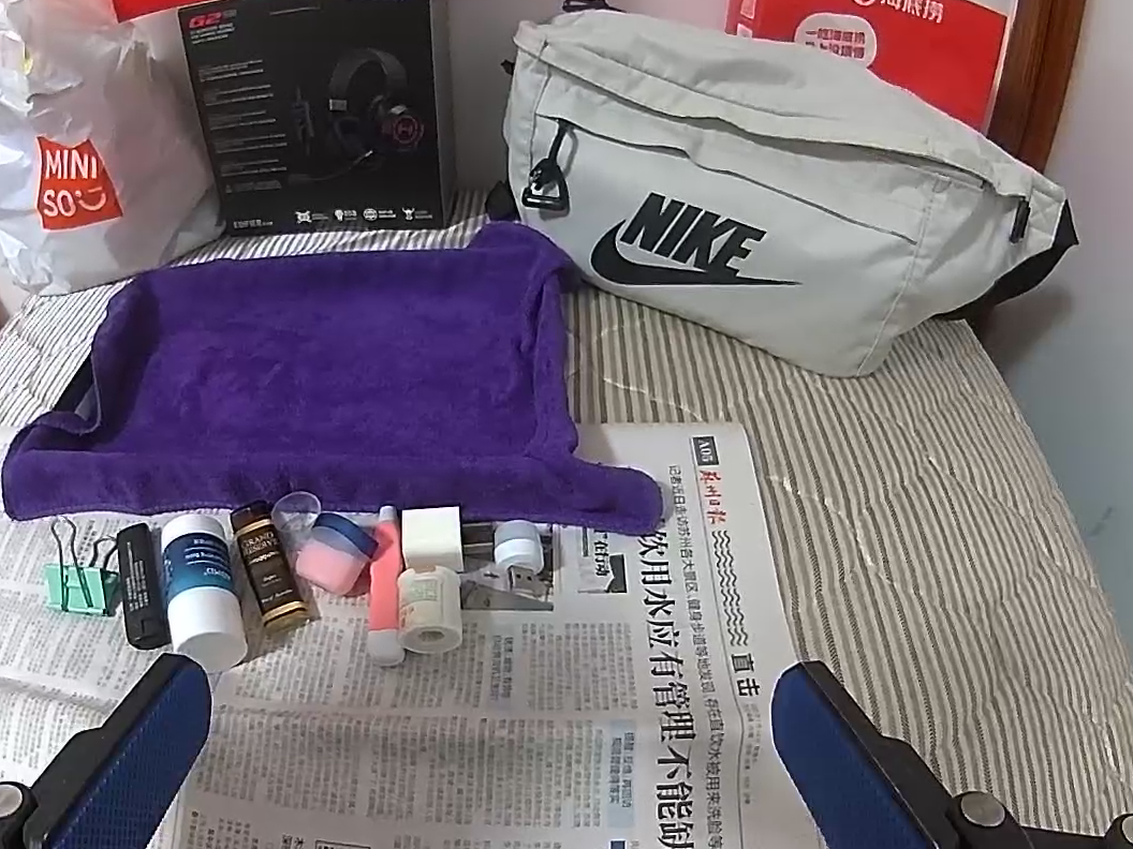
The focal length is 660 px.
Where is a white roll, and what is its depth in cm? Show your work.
Pixel: (428, 593)
Endpoints: (426, 570), (433, 652)
Apparent span = √((433 - 426)² + (652 - 570)²) = 82 px
True span ≈ 3.8 cm
Distance from the camera = focal length × true span / apparent span = 660 × 3.8 / 82 = 30.6 cm
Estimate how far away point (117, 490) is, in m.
0.346
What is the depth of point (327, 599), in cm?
31.9
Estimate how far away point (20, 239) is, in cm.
48.0
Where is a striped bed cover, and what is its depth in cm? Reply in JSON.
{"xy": [936, 574], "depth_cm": 31.1}
